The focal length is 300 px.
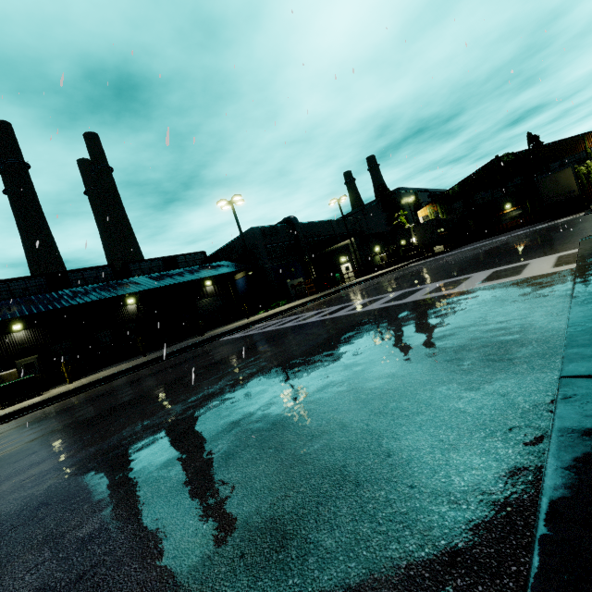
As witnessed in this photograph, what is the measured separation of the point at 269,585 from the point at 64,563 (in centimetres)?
158

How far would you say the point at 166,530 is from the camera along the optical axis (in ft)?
6.35

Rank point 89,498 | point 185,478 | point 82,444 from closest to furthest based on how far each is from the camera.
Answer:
1. point 185,478
2. point 89,498
3. point 82,444

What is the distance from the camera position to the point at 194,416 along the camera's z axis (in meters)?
4.12

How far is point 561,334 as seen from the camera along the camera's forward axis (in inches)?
115

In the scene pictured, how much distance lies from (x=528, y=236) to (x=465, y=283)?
14.0 metres

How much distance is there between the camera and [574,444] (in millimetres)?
1466

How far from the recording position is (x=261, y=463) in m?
2.36

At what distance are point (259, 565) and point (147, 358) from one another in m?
16.6

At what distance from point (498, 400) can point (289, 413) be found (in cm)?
191

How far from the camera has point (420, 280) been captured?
12.5 meters

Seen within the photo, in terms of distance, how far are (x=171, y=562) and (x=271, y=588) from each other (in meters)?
0.70

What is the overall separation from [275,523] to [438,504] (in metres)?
0.90

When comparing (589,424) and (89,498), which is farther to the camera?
(89,498)

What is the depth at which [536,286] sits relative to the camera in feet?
16.9

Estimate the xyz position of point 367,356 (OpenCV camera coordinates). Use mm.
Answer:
(1037, 876, 4281)

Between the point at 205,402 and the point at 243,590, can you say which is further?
the point at 205,402

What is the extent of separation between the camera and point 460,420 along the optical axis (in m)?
2.08

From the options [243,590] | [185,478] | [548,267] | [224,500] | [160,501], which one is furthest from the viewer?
[548,267]

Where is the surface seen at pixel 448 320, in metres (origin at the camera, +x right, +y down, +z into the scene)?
(2.47, 0.40, 4.80)

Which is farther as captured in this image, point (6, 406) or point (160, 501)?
point (6, 406)

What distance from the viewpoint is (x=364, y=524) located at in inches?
58.7

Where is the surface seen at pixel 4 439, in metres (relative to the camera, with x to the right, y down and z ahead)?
(-7.06, 3.48, 7.16)
